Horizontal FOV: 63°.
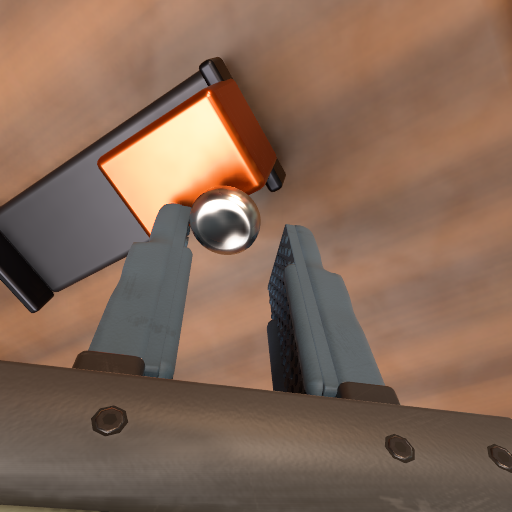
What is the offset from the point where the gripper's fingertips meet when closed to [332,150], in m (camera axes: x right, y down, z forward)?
(0.040, -0.040, 0.018)

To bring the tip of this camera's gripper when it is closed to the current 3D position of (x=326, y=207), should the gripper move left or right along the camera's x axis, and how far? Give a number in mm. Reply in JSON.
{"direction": "right", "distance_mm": 40}

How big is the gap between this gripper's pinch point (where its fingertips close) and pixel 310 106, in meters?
0.07

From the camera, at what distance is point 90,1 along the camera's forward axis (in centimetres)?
16.0

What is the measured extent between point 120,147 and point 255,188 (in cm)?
4.7

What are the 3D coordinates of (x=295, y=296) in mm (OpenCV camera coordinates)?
(11, 11, 112)

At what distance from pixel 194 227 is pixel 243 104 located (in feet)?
0.17

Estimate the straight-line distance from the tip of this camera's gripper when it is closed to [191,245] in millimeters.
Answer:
56

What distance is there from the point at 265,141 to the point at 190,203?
1.51 inches

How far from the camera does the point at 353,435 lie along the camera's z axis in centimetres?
6.4

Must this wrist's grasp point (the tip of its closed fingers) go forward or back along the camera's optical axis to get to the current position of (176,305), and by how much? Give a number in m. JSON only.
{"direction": "back", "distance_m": 0.056}

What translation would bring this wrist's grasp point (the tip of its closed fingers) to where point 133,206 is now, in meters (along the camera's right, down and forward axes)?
(-0.035, -0.015, -0.005)

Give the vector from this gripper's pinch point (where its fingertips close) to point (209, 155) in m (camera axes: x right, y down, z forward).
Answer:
(-0.006, -0.030, -0.019)

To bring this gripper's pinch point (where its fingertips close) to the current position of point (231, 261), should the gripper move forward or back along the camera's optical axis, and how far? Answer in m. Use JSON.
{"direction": "forward", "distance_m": 0.052}

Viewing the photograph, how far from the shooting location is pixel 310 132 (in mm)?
169

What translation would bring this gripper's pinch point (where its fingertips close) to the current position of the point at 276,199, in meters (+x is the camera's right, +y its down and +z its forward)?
(0.018, -0.022, 0.032)

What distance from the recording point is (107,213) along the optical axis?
0.20m

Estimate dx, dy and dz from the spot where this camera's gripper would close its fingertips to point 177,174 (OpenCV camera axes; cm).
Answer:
(-1.7, -2.4, -1.4)

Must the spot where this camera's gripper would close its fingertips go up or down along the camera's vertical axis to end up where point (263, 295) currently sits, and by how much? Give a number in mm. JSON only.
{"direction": "down", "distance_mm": 23}

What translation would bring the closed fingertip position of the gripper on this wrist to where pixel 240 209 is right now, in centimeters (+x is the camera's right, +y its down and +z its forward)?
(0.4, -1.1, -3.2)
